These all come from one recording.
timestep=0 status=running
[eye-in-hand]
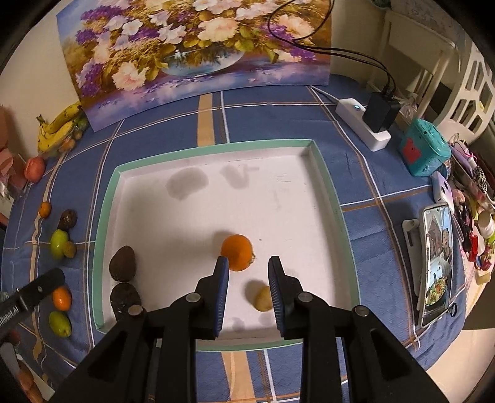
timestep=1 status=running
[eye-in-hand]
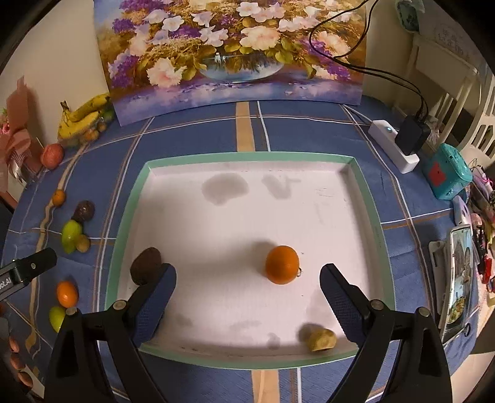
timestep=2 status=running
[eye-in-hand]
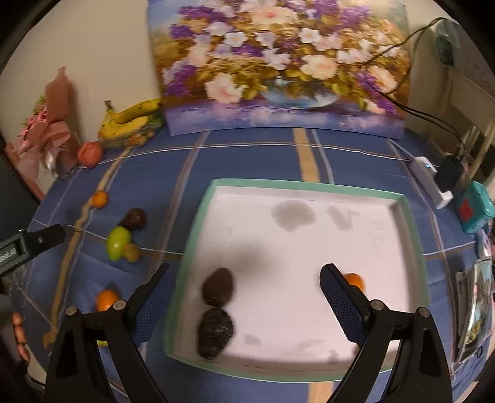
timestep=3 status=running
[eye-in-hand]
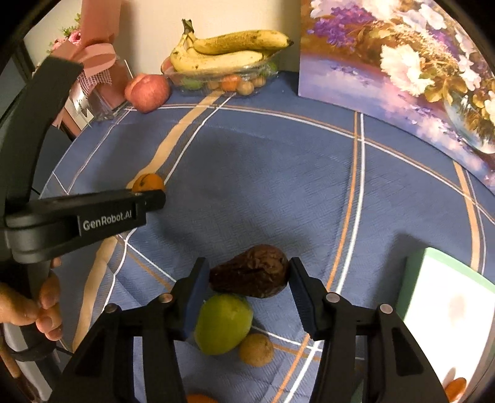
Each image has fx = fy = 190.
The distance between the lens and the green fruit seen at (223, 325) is 103 mm.
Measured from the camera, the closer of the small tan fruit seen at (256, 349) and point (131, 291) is the small tan fruit seen at (256, 349).
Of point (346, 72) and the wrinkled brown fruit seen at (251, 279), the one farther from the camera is point (346, 72).
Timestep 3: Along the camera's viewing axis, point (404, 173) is 157 mm out.
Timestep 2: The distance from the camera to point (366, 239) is 211 mm.
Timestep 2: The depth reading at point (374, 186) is 257 mm.
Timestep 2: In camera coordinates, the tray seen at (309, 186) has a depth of 241 mm.
